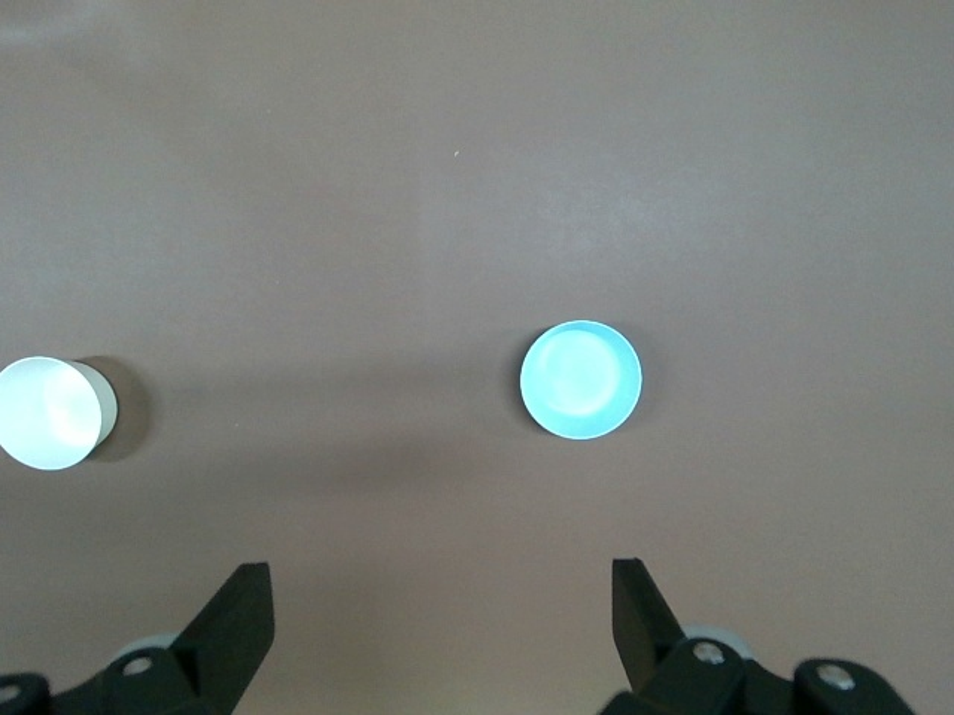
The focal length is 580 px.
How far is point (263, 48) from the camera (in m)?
0.58
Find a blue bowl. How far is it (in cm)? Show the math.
Location: (580, 379)
Edges: (519, 380), (643, 380)
Span in pixels = 643 − 519 = 124 px
Actual span ≈ 12.4 cm
Depth = focal length × actual span ÷ span in pixels = 580 × 12.4 ÷ 124 = 58.0 cm
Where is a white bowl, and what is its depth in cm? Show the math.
Location: (54, 413)
Edges: (58, 359), (58, 469)
Span in pixels = 469 − 359 = 110 px
Actual span ≈ 11.3 cm
Depth = focal length × actual span ÷ span in pixels = 580 × 11.3 ÷ 110 = 59.6 cm
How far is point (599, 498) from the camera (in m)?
0.63
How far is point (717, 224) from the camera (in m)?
0.59
